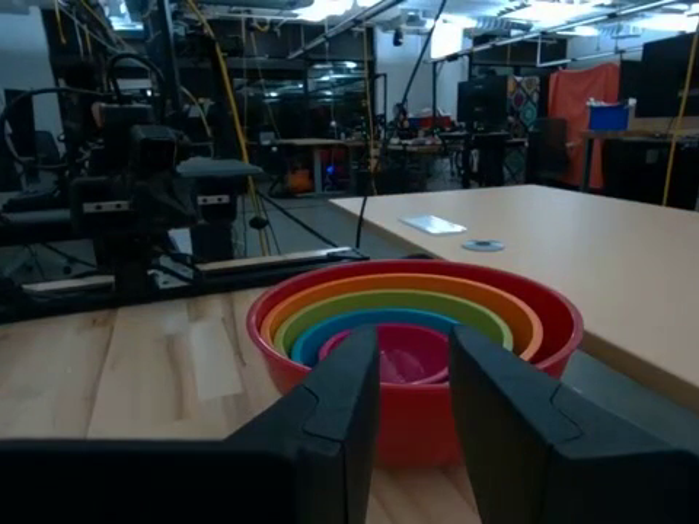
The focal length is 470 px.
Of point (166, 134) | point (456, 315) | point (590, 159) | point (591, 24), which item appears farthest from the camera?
point (591, 24)

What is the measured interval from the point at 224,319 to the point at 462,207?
764 millimetres

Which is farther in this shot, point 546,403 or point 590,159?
point 590,159

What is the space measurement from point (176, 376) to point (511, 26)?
6.584 meters

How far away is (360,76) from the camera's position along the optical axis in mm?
6202

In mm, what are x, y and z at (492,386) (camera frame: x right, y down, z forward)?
(23, 20, 74)

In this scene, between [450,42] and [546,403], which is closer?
[546,403]

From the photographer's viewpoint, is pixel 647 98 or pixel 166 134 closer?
pixel 166 134

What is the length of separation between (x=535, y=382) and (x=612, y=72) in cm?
481.7

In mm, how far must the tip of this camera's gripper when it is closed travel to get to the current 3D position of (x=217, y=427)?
361

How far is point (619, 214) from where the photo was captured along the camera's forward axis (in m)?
1.079

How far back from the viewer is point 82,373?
0.520m

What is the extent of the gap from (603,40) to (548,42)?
25.48 inches

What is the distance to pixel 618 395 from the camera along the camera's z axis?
1.459 feet

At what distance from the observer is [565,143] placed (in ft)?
14.199

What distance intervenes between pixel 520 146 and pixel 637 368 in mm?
4389

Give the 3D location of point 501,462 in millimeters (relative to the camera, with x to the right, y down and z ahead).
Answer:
(24, 31, 72)

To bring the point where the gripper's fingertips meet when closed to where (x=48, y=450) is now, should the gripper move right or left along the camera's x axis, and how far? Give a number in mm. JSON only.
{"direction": "left", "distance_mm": 38}

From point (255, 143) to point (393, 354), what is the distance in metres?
5.897

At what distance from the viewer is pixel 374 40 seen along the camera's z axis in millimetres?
6115

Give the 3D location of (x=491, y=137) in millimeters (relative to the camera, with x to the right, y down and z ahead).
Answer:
(1278, -1119, 4203)

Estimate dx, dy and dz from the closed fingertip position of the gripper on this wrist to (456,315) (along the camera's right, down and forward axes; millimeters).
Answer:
(86, 31, 330)

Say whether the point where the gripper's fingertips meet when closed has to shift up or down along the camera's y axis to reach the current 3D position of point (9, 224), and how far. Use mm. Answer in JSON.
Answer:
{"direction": "up", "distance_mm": 92}

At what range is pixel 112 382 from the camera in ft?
1.644

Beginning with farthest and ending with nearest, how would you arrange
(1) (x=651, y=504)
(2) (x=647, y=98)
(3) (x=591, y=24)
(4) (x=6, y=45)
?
(3) (x=591, y=24) → (4) (x=6, y=45) → (2) (x=647, y=98) → (1) (x=651, y=504)

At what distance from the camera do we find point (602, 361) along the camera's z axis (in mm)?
480

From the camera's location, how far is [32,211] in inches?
41.25
